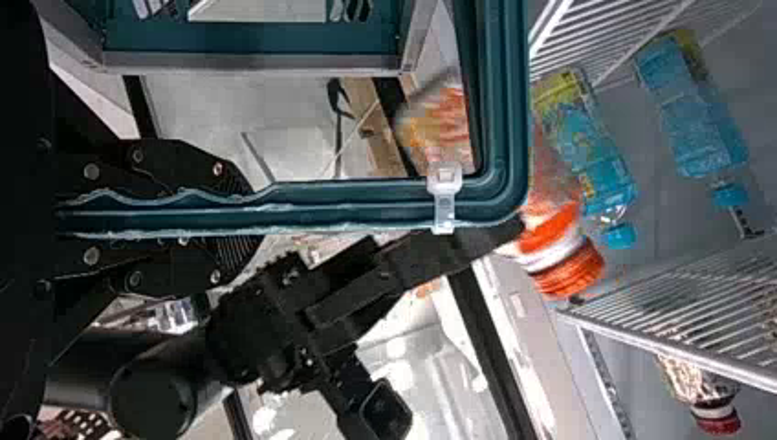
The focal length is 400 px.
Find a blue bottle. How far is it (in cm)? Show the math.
Location: (561, 92)
Opposite edges: (552, 76), (630, 246)
Apparent span = sqrt((630 - 552)^2 + (246 - 76)^2) = 187 px
True span ≈ 20.1 cm
Distance = focal length * true span / apparent span = 400 * 20.1 / 187 = 43.0 cm
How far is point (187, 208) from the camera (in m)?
0.09
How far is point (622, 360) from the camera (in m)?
0.55
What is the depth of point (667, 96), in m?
0.44
